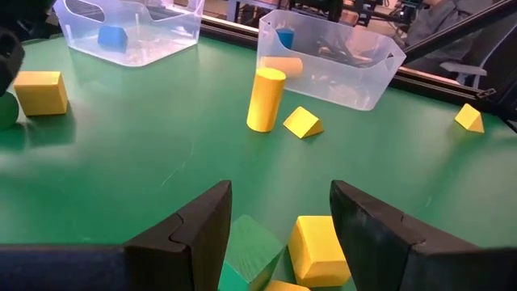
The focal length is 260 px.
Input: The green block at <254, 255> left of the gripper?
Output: yes
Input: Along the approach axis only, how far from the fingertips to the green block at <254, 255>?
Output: 0.009 m
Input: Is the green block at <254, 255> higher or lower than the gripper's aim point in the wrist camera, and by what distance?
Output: 0.040 m down
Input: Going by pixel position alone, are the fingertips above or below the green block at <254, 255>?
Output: above
